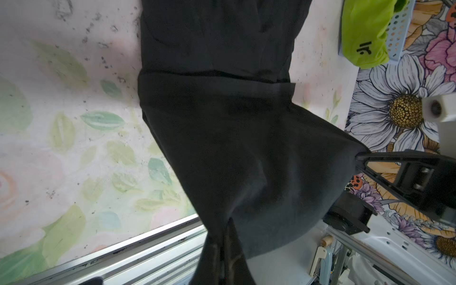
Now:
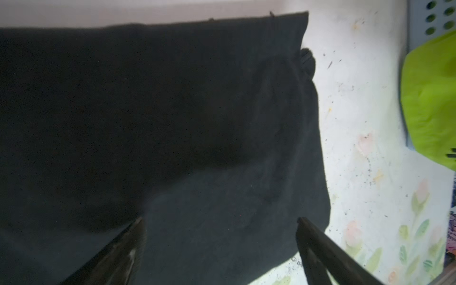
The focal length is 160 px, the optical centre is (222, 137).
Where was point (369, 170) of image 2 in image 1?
[321, 54]
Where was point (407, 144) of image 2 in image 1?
[338, 53]
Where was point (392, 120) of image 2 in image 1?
[335, 30]
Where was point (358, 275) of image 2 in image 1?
on the gripper
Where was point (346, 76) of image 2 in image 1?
out of view
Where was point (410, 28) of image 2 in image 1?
out of view
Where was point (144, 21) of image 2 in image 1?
out of view
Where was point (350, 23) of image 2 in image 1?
out of view
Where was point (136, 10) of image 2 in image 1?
out of view
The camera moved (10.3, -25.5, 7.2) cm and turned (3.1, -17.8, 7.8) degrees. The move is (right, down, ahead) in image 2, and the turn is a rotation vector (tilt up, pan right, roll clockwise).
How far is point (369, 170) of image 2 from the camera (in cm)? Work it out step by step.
Same point in image 1: (321, 54)
Lens distortion: small, but non-square pixels can throw off triangulation
Depth by eye ≈ 23.9 cm
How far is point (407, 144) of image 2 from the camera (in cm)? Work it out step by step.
Same point in image 1: (338, 53)
Lens distortion: small, but non-square pixels can throw off triangulation
Depth by eye ≈ 26.2 cm
